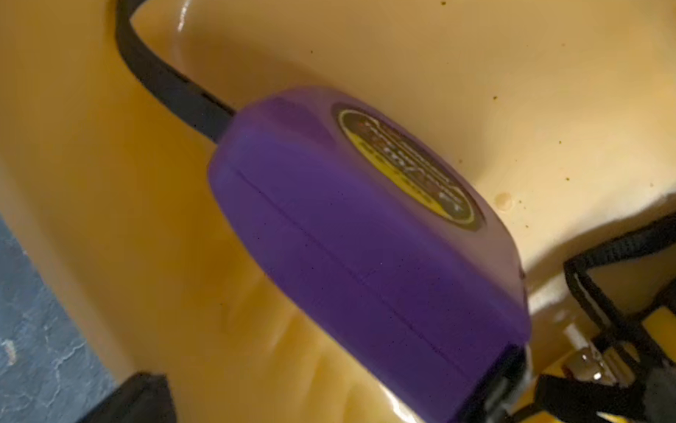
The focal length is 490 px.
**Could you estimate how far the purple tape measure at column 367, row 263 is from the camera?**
Around 0.092 metres

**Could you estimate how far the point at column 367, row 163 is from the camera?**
Around 0.099 metres

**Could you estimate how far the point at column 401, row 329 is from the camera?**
Around 0.093 metres

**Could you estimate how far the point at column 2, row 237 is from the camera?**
Around 0.180 metres

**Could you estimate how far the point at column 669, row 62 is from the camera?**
Around 0.134 metres

